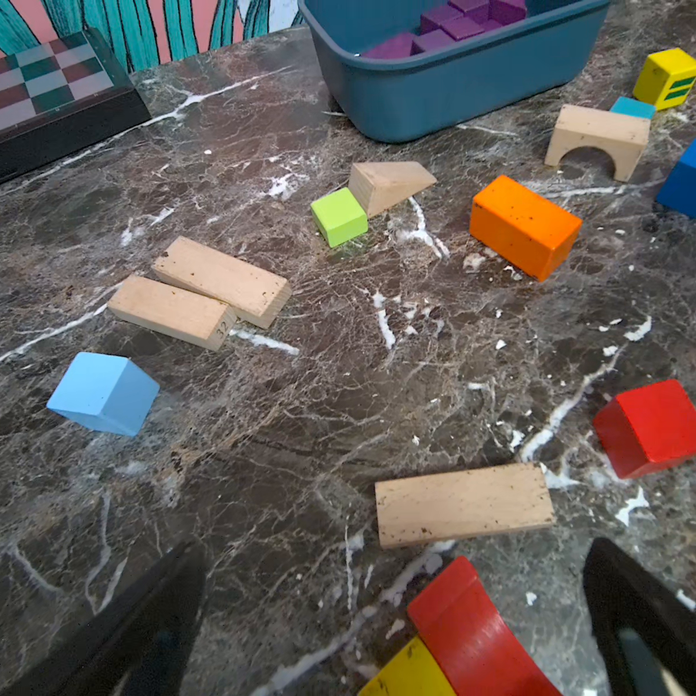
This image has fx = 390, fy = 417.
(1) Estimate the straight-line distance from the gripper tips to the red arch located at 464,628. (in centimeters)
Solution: 7.8 centimeters
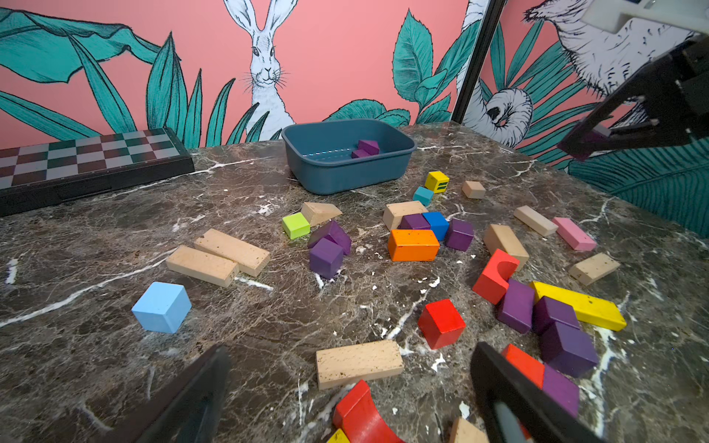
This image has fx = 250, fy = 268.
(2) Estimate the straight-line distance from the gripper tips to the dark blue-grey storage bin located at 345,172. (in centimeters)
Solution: 34.0 centimeters
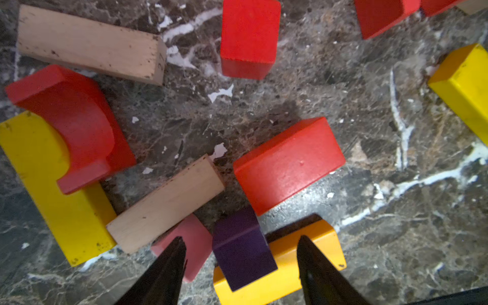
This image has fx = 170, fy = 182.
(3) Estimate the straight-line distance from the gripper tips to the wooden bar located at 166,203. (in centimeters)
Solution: 5.1 centimeters
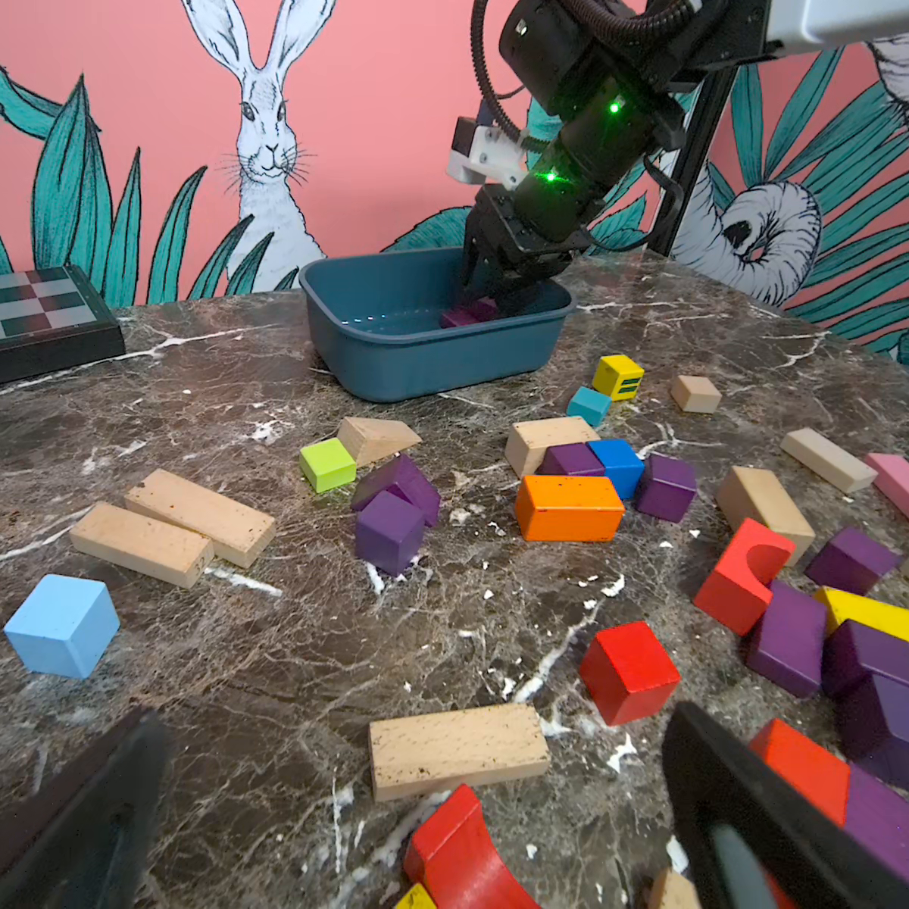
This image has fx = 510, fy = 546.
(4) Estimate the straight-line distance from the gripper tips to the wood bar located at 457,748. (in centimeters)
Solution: 13.8 centimeters
